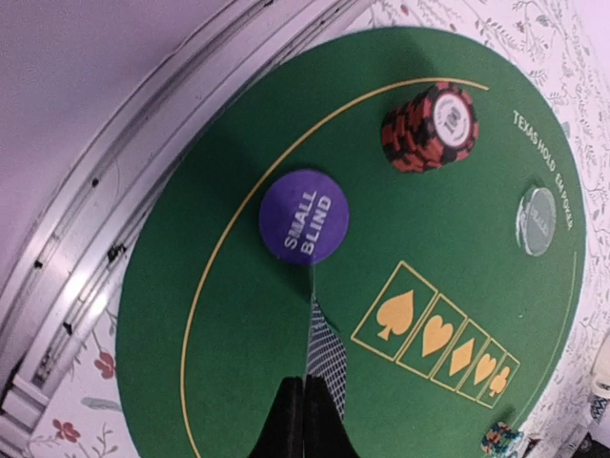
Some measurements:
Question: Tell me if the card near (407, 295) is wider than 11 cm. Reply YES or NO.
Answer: NO

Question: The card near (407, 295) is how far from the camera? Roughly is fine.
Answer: 8 in

